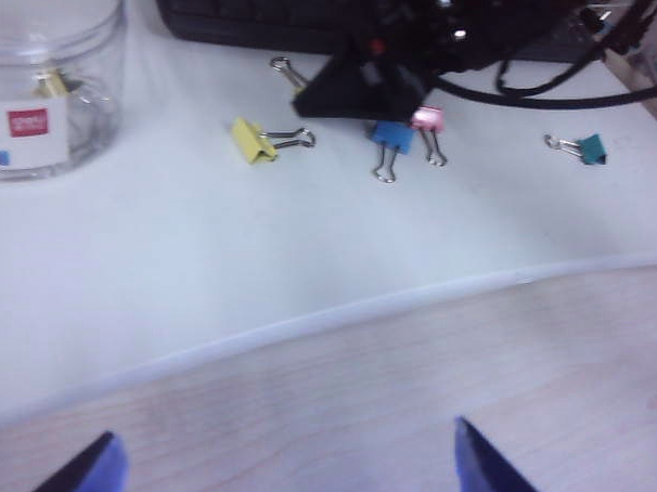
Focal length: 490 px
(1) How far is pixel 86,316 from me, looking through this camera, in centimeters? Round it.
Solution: 19 centimeters.
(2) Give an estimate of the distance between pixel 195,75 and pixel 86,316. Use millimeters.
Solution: 166 millimeters.
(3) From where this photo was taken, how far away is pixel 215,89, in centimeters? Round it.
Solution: 29 centimeters.
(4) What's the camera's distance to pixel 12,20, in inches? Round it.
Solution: 11 inches.
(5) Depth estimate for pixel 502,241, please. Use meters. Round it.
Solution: 0.31 meters.
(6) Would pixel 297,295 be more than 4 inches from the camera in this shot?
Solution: Yes.
